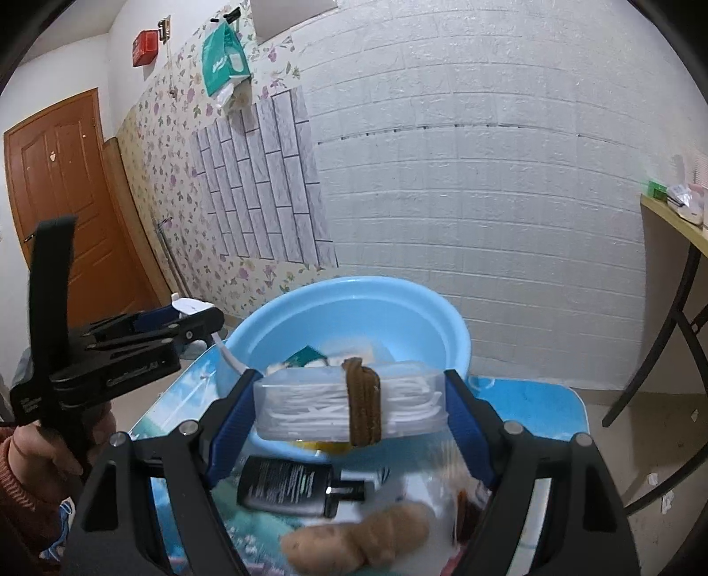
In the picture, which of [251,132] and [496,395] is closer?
[496,395]

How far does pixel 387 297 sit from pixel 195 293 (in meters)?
1.59

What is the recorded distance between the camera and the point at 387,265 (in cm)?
79.6

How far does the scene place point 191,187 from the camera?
3.335 ft

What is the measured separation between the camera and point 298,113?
0.63m

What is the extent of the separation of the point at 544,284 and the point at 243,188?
1019 mm

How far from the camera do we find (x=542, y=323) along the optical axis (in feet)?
2.10

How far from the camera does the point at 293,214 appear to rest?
33.53 inches

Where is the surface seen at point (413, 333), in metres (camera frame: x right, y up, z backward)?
(0.073, -0.042, -0.318)

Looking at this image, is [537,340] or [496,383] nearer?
[496,383]

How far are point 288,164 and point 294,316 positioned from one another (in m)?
0.60

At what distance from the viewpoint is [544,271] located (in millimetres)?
570

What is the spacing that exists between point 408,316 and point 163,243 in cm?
130.3

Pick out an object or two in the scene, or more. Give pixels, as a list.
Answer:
- reddish knit sleeve (20, 491)

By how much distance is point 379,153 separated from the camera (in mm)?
616

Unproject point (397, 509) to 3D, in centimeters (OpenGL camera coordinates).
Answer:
(3.4, -15.9, -15.8)

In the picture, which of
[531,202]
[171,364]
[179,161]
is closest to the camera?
[171,364]

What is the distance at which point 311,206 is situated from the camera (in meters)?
0.80
